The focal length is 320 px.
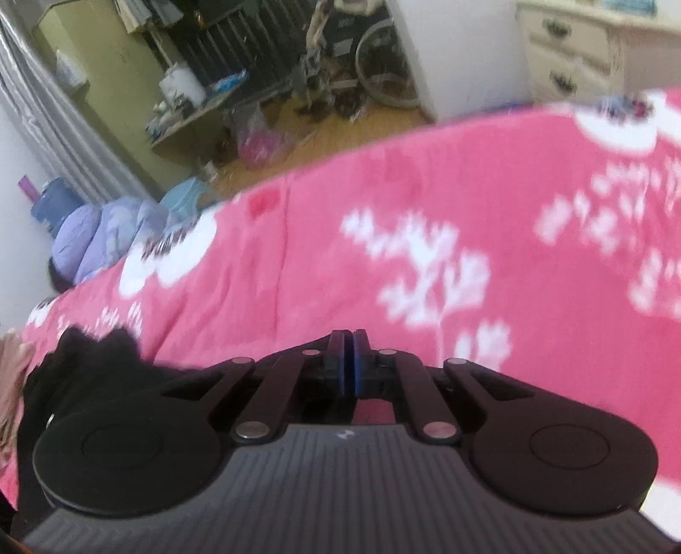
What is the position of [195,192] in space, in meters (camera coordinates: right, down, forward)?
(-0.662, -0.326, 1.255)

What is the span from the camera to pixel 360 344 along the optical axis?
0.11 m

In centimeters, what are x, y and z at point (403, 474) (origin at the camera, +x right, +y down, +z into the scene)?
(0.9, 3.4, 4.4)

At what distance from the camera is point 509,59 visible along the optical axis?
0.89m

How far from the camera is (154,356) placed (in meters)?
0.26

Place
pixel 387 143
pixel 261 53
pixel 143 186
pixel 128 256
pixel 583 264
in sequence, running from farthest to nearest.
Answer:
pixel 261 53
pixel 143 186
pixel 128 256
pixel 387 143
pixel 583 264

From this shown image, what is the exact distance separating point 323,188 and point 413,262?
0.13 metres

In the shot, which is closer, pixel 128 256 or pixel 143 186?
pixel 128 256

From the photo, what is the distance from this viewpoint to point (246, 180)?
5.383 feet

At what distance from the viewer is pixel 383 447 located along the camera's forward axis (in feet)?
0.17

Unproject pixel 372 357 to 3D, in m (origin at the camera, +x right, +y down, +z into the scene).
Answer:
(0.009, 0.030, 0.102)

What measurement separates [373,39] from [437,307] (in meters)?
1.55

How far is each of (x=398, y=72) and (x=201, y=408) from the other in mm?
1723

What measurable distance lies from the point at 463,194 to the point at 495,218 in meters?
0.04

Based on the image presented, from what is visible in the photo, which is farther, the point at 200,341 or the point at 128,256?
the point at 128,256

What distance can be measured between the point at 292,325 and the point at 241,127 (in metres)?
1.78

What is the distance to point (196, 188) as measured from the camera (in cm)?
126.3

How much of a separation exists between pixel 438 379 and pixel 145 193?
171.4 cm

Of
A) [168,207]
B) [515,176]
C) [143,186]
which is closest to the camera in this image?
[515,176]

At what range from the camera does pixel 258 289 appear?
0.26m

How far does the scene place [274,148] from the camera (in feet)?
5.30

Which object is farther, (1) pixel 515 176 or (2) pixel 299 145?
(2) pixel 299 145

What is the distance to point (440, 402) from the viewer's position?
0.217 feet
